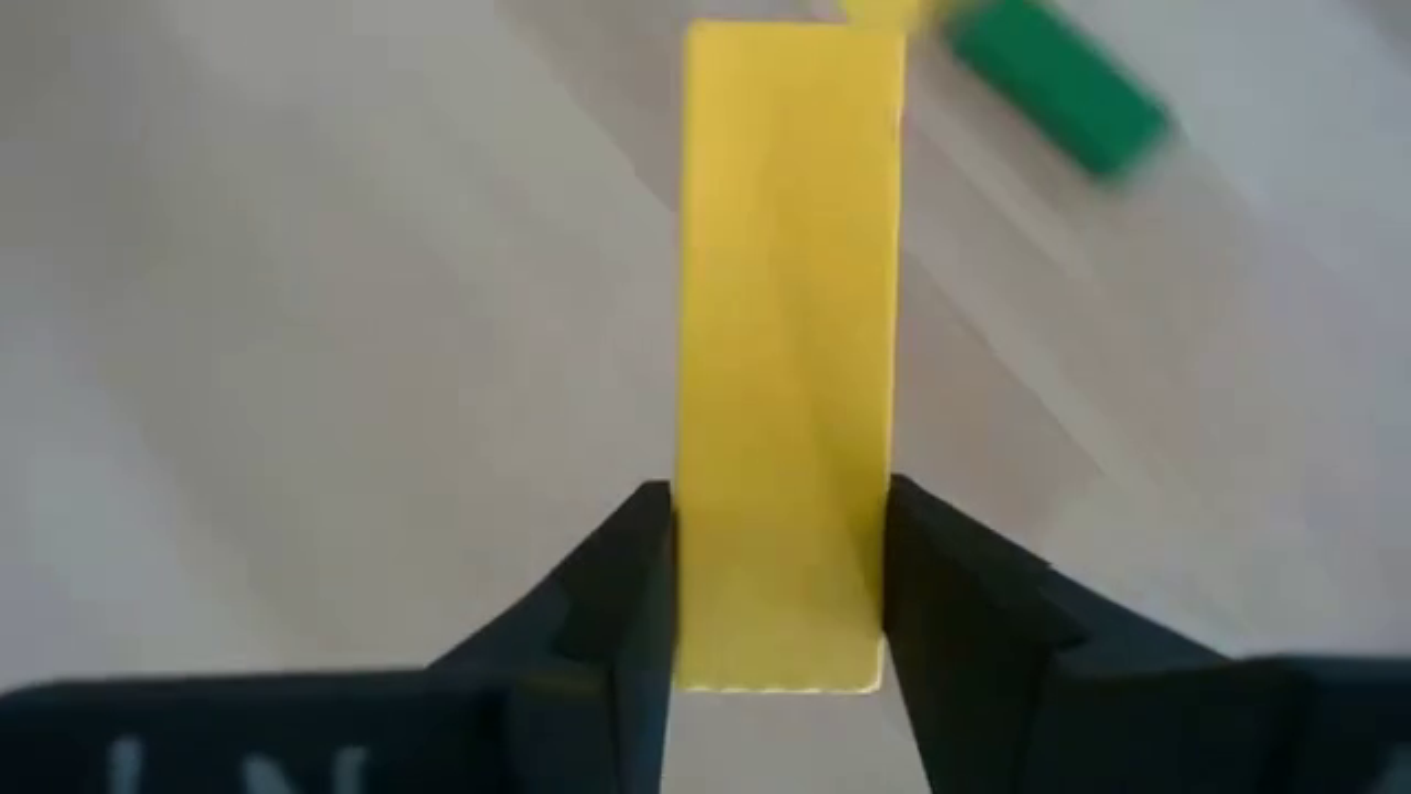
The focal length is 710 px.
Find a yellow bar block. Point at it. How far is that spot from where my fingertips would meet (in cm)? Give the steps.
Where the fingertips would meet: pixel (770, 514), depth ≈ 10.9 cm
Yellow bar block: pixel (788, 331), depth ≈ 9.3 cm
Ahead = object depth - fingertip depth = 9.3 - 10.9 = -1.6 cm
Right of the fingertips ≈ 0.1 cm
Down from the fingertips ≈ -2.7 cm
Straight-line distance = sqrt(ahead^2 + right^2 + down^2) = sqrt((-1.6)^2 + 0.1^2 + (-2.7)^2) = 3.1 cm
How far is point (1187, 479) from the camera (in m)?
0.209
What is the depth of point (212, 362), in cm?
23.1
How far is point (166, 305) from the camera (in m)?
0.234
